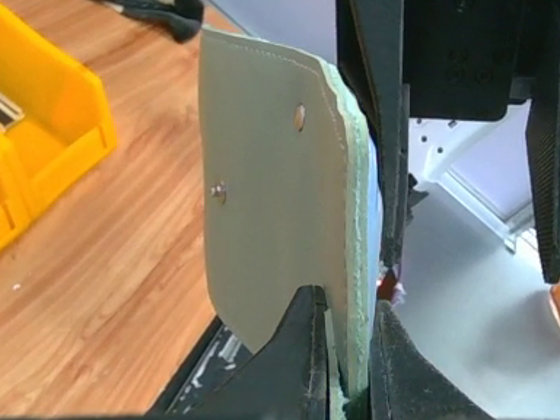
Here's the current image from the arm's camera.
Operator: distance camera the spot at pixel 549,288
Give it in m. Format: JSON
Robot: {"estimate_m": 0.917}
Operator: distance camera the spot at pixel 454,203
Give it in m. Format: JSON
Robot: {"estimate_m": 0.906}
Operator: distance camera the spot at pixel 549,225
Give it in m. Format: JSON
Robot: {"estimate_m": 0.162}
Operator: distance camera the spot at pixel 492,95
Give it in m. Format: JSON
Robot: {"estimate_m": 0.209}
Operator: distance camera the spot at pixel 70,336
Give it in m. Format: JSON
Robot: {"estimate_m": 0.500}
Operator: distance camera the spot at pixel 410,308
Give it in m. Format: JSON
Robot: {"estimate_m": 0.727}
